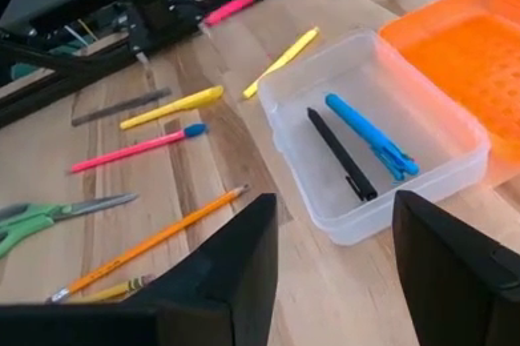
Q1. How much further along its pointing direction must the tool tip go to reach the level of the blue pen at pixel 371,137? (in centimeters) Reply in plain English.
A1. Along the tool axis, the blue pen at pixel 371,137 sits beyond the tool tip by 23.3 centimeters.

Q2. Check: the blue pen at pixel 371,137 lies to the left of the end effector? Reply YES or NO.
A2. NO

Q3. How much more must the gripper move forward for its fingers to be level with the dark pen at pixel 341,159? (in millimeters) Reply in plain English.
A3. Depth-wise, along the approach, the dark pen at pixel 341,159 lies in front of the fingers by 233 millimeters.

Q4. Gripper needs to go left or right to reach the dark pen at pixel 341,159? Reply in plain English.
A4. Compared with the jaws, the dark pen at pixel 341,159 is off to the right.

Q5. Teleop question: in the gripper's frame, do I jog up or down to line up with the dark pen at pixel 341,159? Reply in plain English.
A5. For pointing at the dark pen at pixel 341,159, the required vertical shift in the gripper's own frame is down.

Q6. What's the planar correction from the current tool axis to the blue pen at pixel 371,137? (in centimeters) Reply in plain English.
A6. To center the blue pen at pixel 371,137 on the tool axis, the gripper moves 5.4 centimeters to the right and 7.0 centimeters down.

